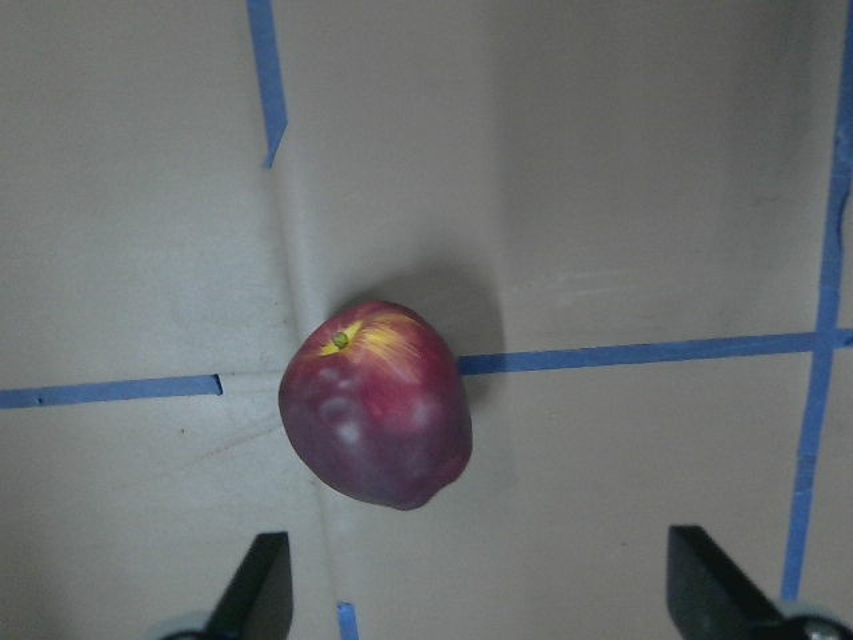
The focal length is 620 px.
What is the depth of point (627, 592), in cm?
34.1
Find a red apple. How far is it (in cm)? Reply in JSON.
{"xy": [371, 394], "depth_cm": 23.3}
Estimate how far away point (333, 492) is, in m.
0.32
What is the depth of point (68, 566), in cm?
33.6
